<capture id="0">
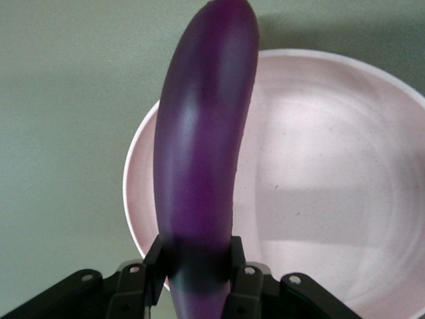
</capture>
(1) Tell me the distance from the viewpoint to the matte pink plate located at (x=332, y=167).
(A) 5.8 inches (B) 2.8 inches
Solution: (A) 5.8 inches
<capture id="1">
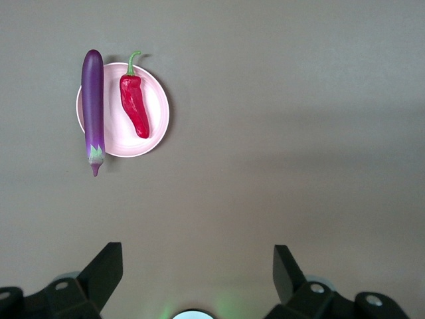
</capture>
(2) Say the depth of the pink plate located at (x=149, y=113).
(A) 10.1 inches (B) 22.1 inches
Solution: (B) 22.1 inches
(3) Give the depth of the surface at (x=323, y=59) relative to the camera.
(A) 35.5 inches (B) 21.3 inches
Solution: (B) 21.3 inches
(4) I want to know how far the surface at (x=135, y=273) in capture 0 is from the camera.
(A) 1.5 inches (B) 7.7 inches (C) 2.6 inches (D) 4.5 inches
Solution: (D) 4.5 inches
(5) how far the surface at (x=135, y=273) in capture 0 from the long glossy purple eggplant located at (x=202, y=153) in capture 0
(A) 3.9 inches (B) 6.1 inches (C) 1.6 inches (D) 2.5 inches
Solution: (D) 2.5 inches
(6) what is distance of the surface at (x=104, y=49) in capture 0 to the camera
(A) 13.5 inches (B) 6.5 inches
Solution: (B) 6.5 inches
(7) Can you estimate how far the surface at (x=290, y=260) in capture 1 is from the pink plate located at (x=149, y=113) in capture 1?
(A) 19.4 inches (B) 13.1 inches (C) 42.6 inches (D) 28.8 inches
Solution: (A) 19.4 inches
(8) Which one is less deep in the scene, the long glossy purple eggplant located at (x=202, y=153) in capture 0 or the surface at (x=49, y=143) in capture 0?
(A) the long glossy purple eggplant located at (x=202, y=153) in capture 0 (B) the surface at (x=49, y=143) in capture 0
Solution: (A) the long glossy purple eggplant located at (x=202, y=153) in capture 0
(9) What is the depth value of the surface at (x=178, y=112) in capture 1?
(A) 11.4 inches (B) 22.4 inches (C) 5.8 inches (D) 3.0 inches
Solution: (B) 22.4 inches
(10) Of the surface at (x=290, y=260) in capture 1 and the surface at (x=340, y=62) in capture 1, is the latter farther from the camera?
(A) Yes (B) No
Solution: (A) Yes
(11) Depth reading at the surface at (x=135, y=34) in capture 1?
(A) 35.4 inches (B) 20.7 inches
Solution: (B) 20.7 inches
